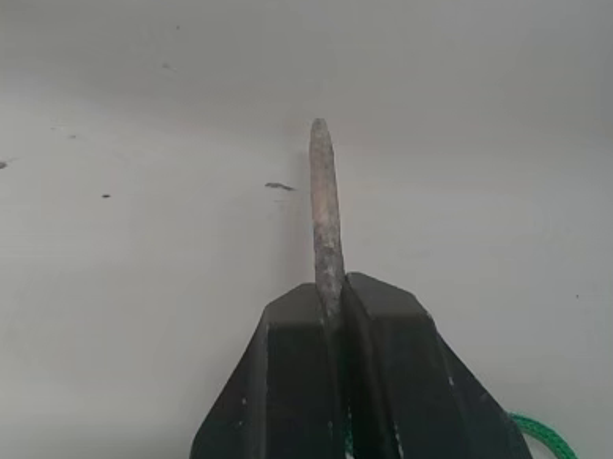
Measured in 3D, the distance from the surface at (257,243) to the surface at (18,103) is 63 mm.
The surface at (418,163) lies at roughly 138 mm from the camera.
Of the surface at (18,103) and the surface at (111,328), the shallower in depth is the surface at (111,328).
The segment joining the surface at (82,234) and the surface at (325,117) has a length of 59 mm.
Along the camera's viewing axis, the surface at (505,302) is 125 mm out.
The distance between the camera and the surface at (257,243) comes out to 124 mm.
